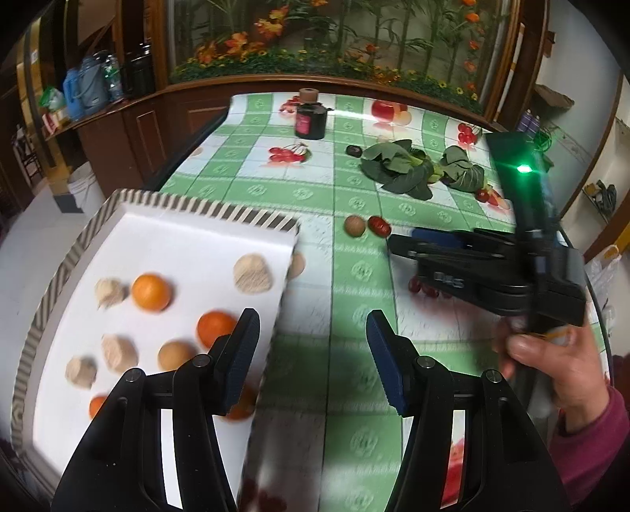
The additional distance from the camera to the surface at (286, 64), beyond the surface at (448, 383), is 831 mm.
The surface at (282, 407) lies at roughly 149 mm from the camera.
The camera is separated from the surface at (401, 259) by 245 mm.
Checking the surface at (370, 210) against the surface at (226, 400), the farther from the camera turns out to be the surface at (370, 210).
